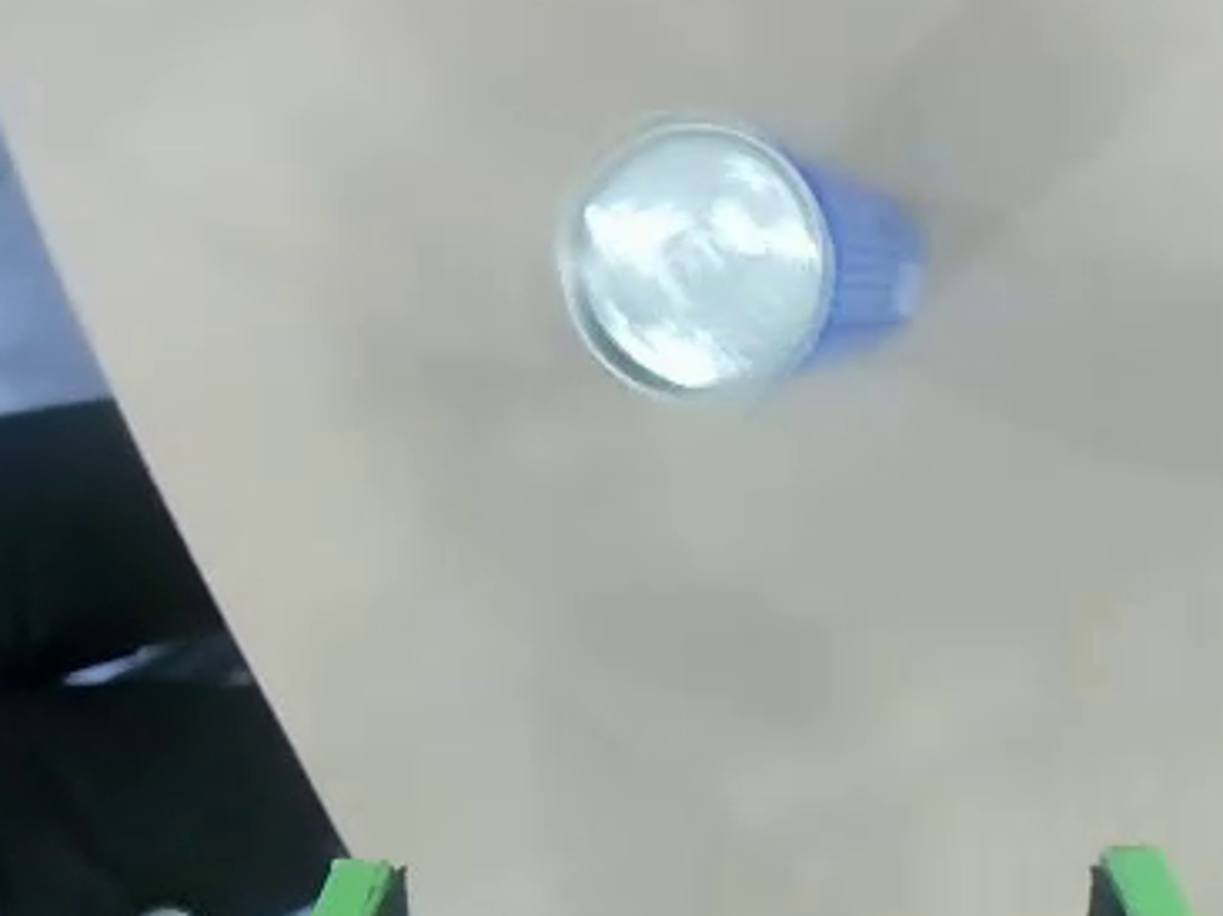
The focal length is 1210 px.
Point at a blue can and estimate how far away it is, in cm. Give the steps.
Location: (726, 262)
Opposite edges: (741, 128), (741, 389)
Apparent size = 389 - 128 = 261 px
Physical size ≈ 4.6 cm
Depth = focal length * physical size / apparent size = 1210 * 4.6 / 261 = 21.3 cm
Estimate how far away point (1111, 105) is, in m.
0.30
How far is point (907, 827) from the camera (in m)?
0.37
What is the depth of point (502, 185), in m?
0.36
